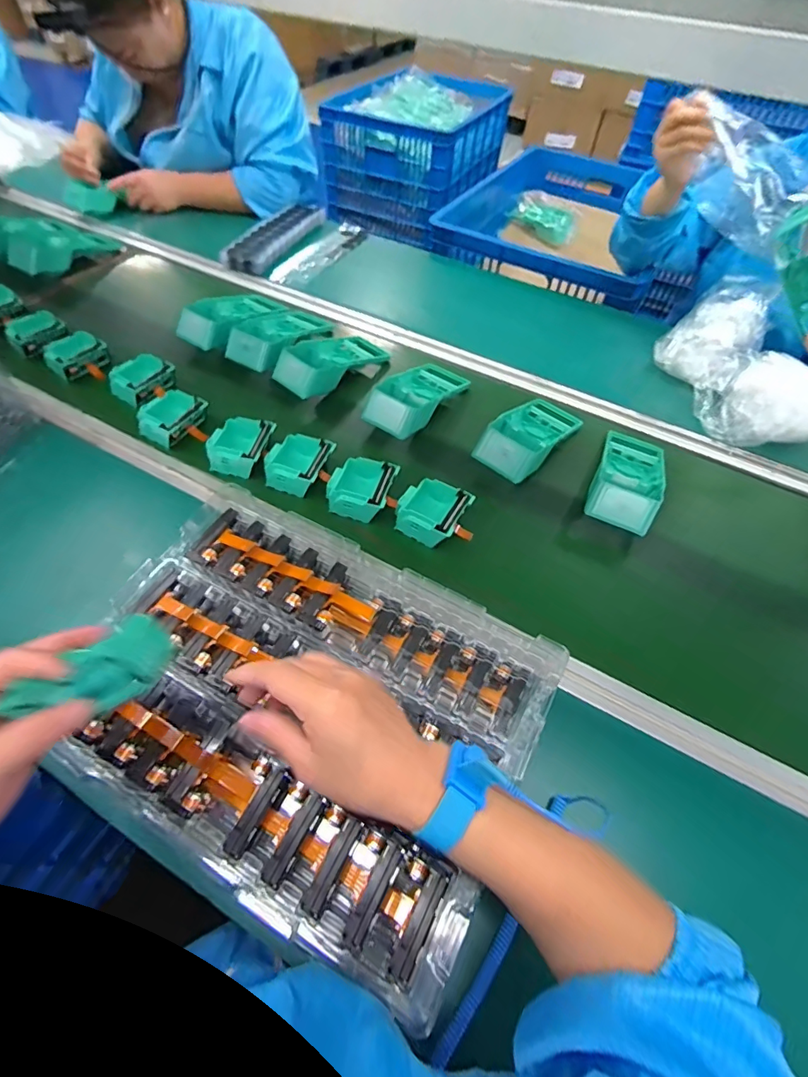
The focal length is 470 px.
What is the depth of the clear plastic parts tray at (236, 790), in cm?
40.6
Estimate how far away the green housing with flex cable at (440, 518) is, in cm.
58.8
